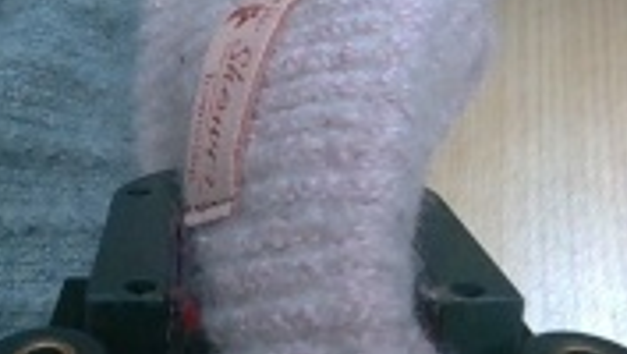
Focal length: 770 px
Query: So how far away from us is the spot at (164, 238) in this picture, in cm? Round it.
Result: Approx. 8 centimeters.
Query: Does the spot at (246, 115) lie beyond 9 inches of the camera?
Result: No.
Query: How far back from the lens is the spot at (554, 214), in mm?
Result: Approx. 157 millimeters.
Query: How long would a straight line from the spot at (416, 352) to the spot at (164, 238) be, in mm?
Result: Approx. 29 millimeters.
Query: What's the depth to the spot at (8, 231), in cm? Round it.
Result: Approx. 11 centimeters.
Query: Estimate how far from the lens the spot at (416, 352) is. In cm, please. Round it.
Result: Approx. 8 centimeters.
